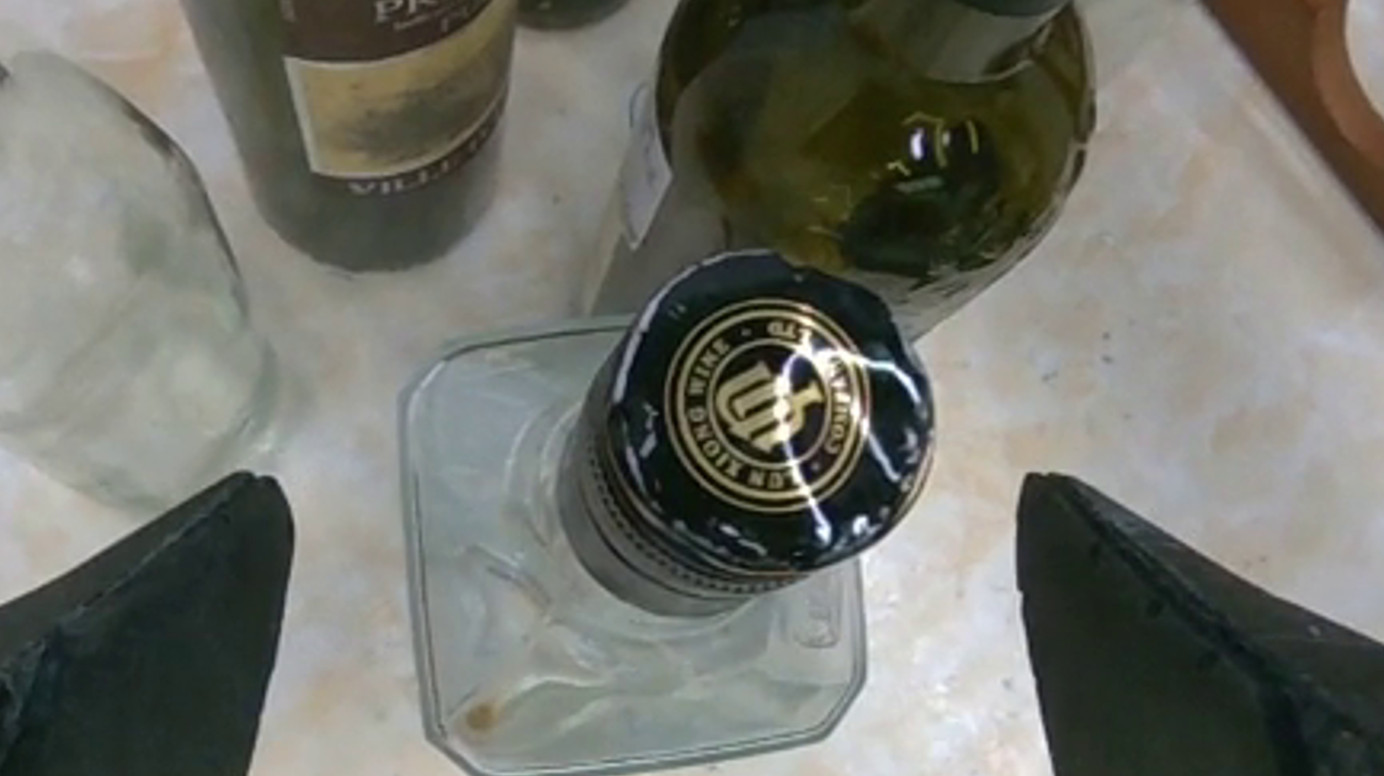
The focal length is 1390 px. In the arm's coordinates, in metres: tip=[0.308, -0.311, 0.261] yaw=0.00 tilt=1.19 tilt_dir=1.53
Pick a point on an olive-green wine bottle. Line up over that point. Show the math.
Olive-green wine bottle: pixel (867, 116)
Spot straight below the gripper: (649, 511)
Gap right in the image ≈ 0.036 m
Gap up in the image ≈ 0.066 m
Image right, in the arm's axes = (cos(yaw), sin(yaw)) = (cos(0.00), sin(0.00)) = (1.000, 0.000)
Image up, in the arm's axes = (-sin(yaw), cos(yaw)) = (0.000, 1.000)
Move = gap right × image right + gap up × image up = 0.036 × (1.000, 0.000) + 0.066 × (0.000, 1.000) = (0.036, 0.066) m
Goal = tip + move = (0.308, -0.311) + (0.036, 0.066) = (0.344, -0.245) m
Length of the move = √(0.036² + 0.066²) = 0.075 m
Lined up already (within 0.02 m)? 0.075 ≥ 0.02, so no
